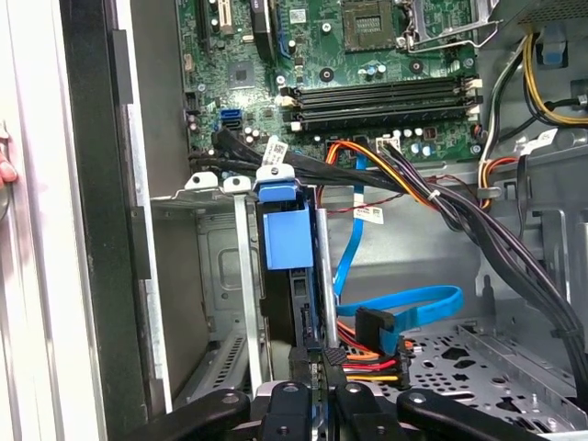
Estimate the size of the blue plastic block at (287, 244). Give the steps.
True size: about 2.6 cm
Opposite edges: (285, 211), (290, 268)
Size in pixels = sqrt((290 - 285)^2 + (268 - 211)^2) = 57 px
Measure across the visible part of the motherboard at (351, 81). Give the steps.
True size: about 24.0 cm
Opposite edges: (184, 81), (480, 81)
Size in pixels = 480 - 184 = 296 px
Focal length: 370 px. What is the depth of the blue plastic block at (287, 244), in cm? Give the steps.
Depth = focal length * true size / size in pixels = 370 * 2.6 / 57 = 16.9 cm
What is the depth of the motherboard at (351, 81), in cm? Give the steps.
Depth = focal length * true size / size in pixels = 370 * 24.0 / 296 = 30.0 cm
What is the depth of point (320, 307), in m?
0.181
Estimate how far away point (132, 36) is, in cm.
15.8
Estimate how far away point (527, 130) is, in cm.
31.3
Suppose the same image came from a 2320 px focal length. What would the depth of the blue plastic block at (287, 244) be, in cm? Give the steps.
Depth = focal length * true size / size in pixels = 2320 * 2.6 / 57 = 105.8 cm
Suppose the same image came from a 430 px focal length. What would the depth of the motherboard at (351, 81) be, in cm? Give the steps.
Depth = focal length * true size / size in pixels = 430 * 24.0 / 296 = 34.9 cm
